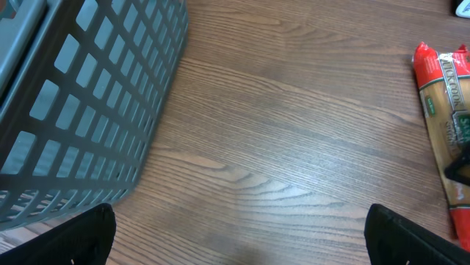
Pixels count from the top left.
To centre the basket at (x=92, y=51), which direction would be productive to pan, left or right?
left
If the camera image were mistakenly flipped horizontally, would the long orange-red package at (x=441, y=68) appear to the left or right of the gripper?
left
